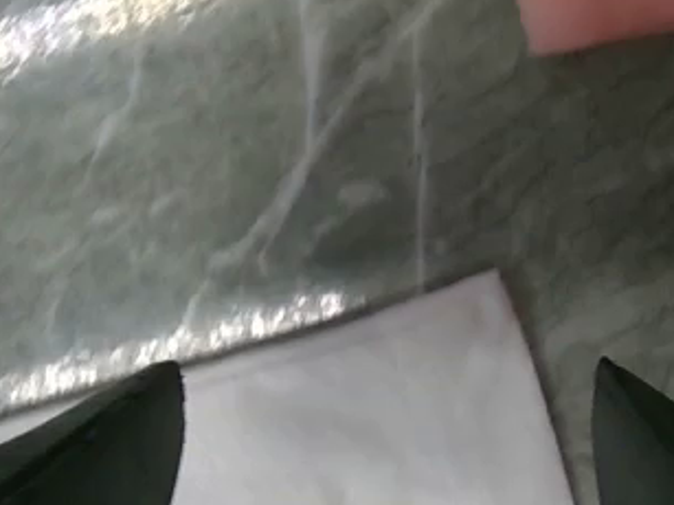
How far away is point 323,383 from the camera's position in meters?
0.183

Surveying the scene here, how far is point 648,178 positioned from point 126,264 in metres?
0.105

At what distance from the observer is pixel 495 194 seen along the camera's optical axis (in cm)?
16.6

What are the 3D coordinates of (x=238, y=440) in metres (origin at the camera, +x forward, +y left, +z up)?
(0.190, 0.021, -0.041)

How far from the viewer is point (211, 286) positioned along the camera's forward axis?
179 millimetres

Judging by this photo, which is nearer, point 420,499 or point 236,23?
point 236,23

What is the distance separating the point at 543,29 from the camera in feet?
0.494

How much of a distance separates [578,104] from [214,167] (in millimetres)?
70

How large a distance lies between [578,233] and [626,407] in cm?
5.3

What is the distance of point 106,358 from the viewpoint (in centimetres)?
18.7

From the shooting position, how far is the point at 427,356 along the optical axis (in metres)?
0.178

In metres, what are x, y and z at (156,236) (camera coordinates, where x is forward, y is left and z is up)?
(0.176, 0.036, 0.003)

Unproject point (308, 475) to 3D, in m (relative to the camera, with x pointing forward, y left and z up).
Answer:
(0.191, 0.006, -0.049)

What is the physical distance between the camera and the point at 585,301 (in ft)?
0.560

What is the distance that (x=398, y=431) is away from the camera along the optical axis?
0.185 m

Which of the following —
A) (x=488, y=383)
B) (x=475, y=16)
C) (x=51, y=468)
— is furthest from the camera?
(x=488, y=383)

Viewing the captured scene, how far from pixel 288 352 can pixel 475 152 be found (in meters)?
0.057

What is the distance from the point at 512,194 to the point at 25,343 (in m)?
0.107

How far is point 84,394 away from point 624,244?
0.118 metres

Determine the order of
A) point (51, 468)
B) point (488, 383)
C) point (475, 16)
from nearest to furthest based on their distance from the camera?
point (51, 468), point (475, 16), point (488, 383)

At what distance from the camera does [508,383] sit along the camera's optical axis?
0.178m

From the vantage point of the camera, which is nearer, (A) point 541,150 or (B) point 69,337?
(A) point 541,150

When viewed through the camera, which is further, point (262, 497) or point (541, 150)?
point (262, 497)
